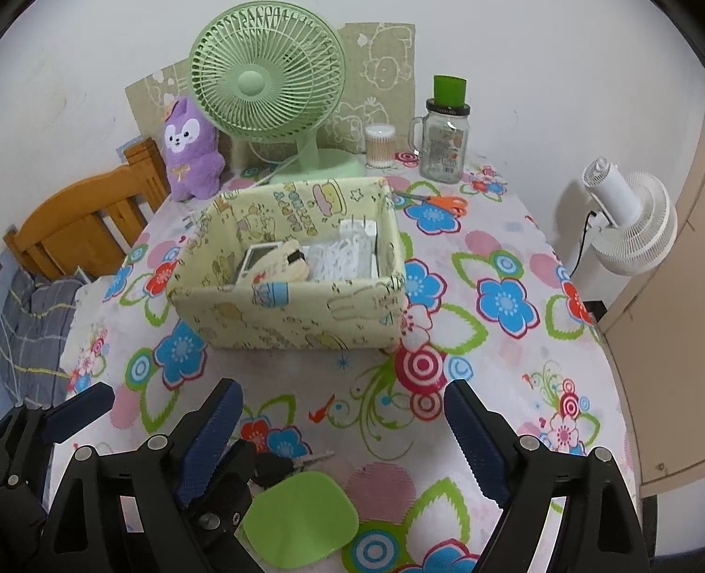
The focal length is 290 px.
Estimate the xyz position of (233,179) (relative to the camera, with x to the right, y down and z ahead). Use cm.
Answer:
(-24.4, -22.7, 53.7)

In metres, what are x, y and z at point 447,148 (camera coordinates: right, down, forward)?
(0.154, -0.225, 0.413)

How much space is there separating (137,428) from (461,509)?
32.8 cm

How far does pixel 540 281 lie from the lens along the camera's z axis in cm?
31.6

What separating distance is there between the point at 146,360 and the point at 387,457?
29.1 centimetres

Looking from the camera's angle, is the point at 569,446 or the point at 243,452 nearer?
the point at 243,452

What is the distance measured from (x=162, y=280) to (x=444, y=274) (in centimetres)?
38.7

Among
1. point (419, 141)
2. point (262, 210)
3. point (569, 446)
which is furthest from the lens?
point (419, 141)

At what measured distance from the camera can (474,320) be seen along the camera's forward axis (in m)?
0.29

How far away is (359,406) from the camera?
238 millimetres

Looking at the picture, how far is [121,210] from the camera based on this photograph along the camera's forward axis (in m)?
0.57

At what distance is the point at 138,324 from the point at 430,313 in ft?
1.22

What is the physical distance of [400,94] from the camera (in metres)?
0.47

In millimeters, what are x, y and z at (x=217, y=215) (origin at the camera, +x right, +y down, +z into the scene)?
(-151, -82, 294)

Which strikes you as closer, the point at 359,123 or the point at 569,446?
the point at 569,446

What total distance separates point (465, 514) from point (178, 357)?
0.33 metres

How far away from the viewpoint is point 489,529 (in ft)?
0.50

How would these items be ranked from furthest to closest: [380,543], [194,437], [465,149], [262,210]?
[465,149]
[262,210]
[380,543]
[194,437]

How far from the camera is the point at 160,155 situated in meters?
0.51

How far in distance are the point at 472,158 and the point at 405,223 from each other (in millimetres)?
294

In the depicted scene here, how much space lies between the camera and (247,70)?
9.96 inches

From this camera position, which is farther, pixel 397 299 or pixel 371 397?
pixel 371 397

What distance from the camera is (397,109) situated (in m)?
0.49
